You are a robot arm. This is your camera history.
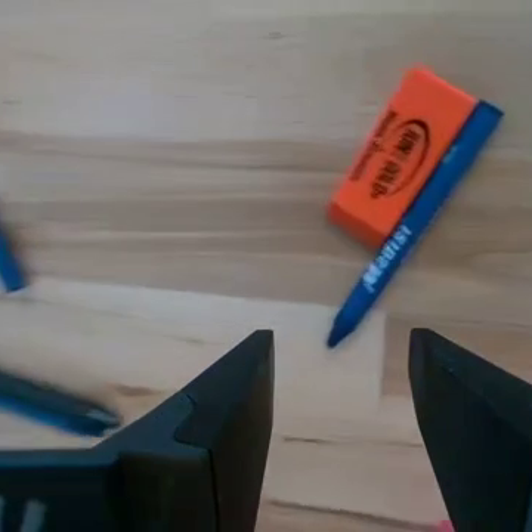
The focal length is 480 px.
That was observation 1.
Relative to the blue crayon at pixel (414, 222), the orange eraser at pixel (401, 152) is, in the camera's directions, 5 mm to the left, 19 mm up and 5 mm back.
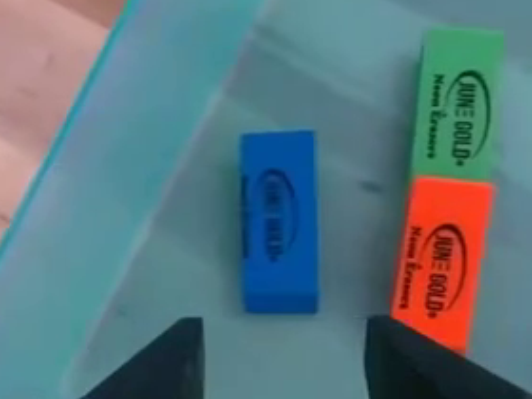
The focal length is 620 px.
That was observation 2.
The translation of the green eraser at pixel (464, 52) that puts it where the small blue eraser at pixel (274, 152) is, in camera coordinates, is 50 mm to the left, 26 mm down and 5 mm forward.
